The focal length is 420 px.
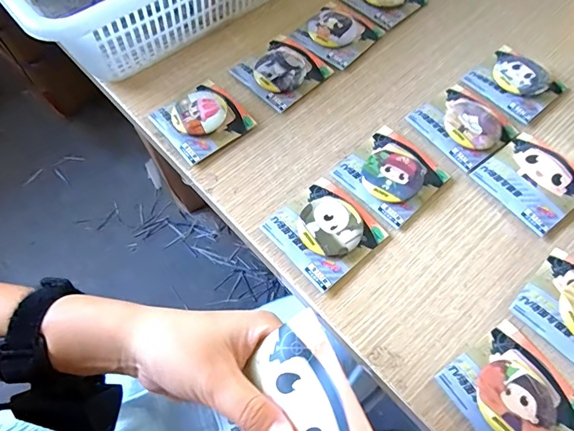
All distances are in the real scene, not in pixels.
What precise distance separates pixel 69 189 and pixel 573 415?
4.227 feet

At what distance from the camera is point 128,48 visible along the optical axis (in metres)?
0.434

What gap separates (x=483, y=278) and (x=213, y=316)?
9.55 inches

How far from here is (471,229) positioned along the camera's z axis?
1.253ft

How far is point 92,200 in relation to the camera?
4.047ft

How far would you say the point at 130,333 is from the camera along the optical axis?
0.774 ft

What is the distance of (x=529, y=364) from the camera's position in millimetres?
324

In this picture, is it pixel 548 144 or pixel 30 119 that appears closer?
pixel 548 144

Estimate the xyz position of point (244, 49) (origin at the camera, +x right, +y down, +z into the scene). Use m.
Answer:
(-0.049, -0.193, 0.488)

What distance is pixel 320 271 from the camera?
0.356 meters

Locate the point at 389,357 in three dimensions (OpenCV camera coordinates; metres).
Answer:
(0.081, 0.112, 0.332)

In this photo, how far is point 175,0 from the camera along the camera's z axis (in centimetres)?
41.9

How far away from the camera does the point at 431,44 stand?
1.600 ft

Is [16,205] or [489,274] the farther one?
[16,205]

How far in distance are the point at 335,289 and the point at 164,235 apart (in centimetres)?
89.9

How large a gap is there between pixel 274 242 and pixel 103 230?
957 millimetres

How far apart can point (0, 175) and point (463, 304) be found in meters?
1.355

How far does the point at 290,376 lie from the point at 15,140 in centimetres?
141.9

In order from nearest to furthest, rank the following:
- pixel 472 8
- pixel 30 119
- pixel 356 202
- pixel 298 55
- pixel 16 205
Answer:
pixel 356 202, pixel 298 55, pixel 472 8, pixel 16 205, pixel 30 119

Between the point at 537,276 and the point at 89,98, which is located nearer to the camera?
the point at 537,276

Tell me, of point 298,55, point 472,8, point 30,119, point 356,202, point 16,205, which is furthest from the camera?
point 30,119

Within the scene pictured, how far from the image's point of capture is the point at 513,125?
1.406ft

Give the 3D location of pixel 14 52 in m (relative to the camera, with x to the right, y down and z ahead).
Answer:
(-0.737, -0.442, 1.133)
